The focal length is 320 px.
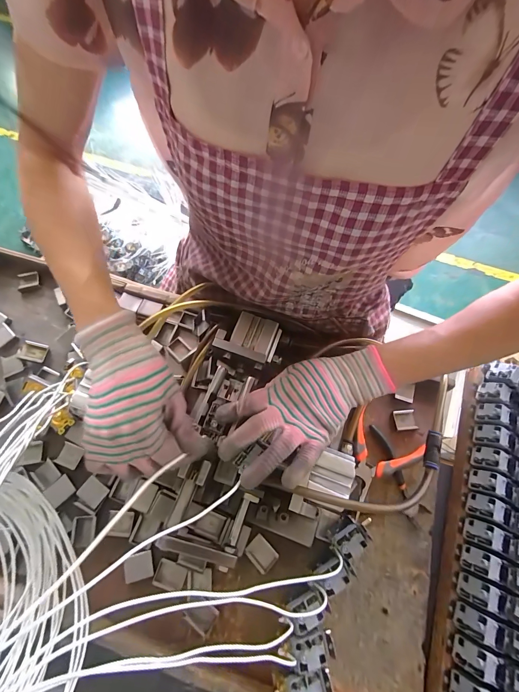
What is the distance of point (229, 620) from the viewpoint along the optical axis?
35.0cm

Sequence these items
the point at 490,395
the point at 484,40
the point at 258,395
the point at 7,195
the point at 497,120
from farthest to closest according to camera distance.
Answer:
the point at 7,195 > the point at 490,395 > the point at 258,395 > the point at 497,120 > the point at 484,40

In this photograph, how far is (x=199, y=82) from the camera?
206mm

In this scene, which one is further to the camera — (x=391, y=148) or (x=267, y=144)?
(x=267, y=144)

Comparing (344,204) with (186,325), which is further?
(186,325)

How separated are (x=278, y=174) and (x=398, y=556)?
430 mm

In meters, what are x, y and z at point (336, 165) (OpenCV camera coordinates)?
(0.052, -0.122, 0.214)

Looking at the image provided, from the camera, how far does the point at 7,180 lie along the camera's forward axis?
166.5 centimetres

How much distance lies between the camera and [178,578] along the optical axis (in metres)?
0.36

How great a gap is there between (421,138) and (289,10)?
0.323 feet

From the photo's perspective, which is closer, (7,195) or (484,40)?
(484,40)

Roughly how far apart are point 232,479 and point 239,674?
0.596 feet

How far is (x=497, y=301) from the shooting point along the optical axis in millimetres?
326

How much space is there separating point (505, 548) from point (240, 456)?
30.7cm

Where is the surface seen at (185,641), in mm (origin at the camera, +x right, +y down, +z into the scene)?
(-79, 315, 340)

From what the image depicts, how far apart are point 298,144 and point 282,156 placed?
0.01 meters

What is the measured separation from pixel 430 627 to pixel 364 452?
0.20 m

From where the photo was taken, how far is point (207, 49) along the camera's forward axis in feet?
0.63

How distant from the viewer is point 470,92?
0.553 ft

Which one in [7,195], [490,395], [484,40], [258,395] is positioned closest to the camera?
[484,40]

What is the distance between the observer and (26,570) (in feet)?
1.07

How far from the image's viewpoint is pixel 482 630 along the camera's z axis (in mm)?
313

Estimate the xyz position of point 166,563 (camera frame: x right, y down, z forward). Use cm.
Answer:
(-10.6, 24.8, 36.4)
